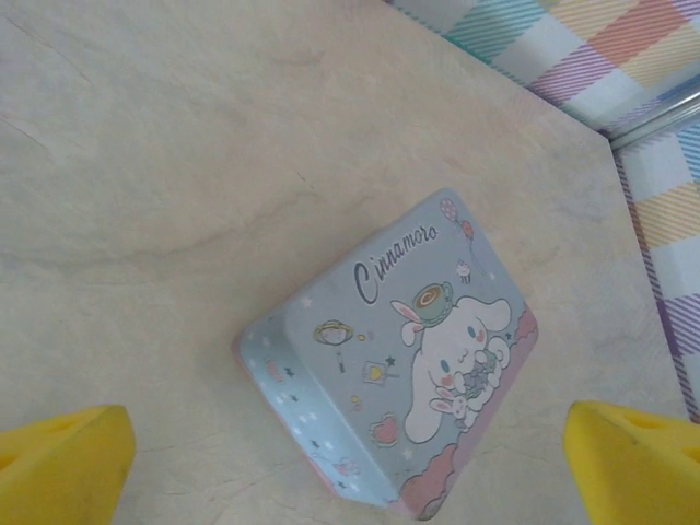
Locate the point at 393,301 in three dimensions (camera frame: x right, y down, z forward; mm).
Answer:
(28, 21, 240)

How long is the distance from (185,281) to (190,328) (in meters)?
0.028

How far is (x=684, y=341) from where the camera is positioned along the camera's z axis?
655 millimetres

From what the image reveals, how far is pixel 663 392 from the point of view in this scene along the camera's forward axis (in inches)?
21.81

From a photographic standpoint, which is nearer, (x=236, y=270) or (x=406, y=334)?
(x=406, y=334)

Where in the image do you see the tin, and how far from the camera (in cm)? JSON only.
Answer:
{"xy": [405, 361], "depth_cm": 23.3}

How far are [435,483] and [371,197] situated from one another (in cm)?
22.5

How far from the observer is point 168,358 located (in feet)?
0.778

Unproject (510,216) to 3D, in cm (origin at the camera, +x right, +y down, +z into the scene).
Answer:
(18.5, -5.3, 47.7)

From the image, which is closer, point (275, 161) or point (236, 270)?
point (236, 270)

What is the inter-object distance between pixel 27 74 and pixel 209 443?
231mm

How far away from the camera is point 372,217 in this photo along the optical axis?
35.8 centimetres

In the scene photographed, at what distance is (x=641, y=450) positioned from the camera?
0.232 ft

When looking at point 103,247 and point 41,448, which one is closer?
point 41,448

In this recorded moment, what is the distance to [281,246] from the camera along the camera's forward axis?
0.984ft

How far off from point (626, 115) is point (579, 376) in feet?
1.687

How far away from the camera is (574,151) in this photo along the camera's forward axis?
634 mm

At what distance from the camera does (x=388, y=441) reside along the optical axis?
0.211m
